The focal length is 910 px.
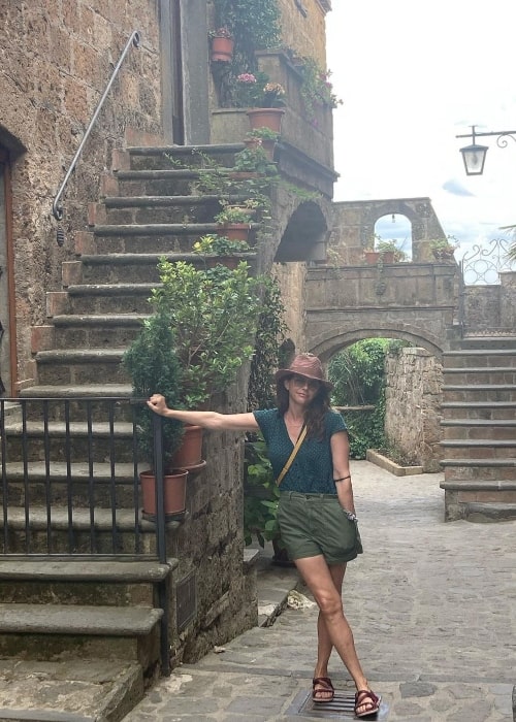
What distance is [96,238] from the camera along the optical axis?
7305 mm

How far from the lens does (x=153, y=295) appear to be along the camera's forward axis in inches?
236

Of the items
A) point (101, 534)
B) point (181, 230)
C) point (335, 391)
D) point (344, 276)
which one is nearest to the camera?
point (101, 534)

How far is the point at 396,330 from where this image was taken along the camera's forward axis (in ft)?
61.1

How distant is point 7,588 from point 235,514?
80.8 inches

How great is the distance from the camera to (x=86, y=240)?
714cm

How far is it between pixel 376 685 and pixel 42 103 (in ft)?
14.9

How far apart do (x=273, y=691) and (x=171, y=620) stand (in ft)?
2.06

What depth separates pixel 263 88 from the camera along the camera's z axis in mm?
8812

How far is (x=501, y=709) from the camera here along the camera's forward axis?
3873 mm

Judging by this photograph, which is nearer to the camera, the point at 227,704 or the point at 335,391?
the point at 227,704

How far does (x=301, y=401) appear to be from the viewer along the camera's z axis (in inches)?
160

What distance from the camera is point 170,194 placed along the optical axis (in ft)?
25.6

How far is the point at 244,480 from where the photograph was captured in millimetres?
7512

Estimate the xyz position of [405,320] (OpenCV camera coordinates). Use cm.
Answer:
(298, -83, 1855)

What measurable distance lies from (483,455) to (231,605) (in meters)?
5.77

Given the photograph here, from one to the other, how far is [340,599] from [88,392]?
2.41m

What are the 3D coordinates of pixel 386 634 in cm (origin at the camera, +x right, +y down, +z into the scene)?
(89, 189, 632)

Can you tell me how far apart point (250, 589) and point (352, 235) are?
57.1 ft

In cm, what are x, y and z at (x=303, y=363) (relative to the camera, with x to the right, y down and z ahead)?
(21, 1, 410)

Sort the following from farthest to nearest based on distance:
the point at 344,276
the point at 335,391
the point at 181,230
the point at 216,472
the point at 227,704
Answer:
the point at 335,391
the point at 344,276
the point at 181,230
the point at 216,472
the point at 227,704

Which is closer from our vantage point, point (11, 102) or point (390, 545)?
point (11, 102)

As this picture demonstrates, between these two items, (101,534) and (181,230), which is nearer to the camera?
(101,534)
